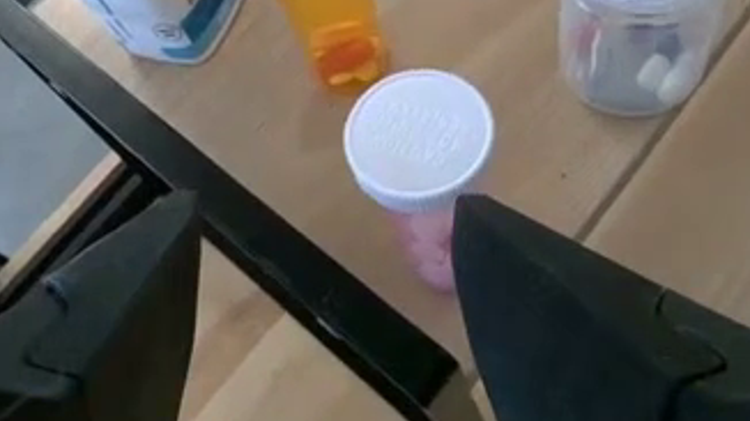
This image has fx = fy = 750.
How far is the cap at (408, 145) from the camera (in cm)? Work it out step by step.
True span ≈ 2.7 cm
Edges: (358, 185), (478, 92)
Span in the image = √((478 − 358)² + (185 − 92)²) = 152 px
Depth = focal length × true span ÷ span in the image = 750 × 2.7 ÷ 152 = 13.3 cm
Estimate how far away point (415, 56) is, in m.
0.213
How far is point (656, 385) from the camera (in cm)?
6.2
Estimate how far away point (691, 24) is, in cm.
15.7
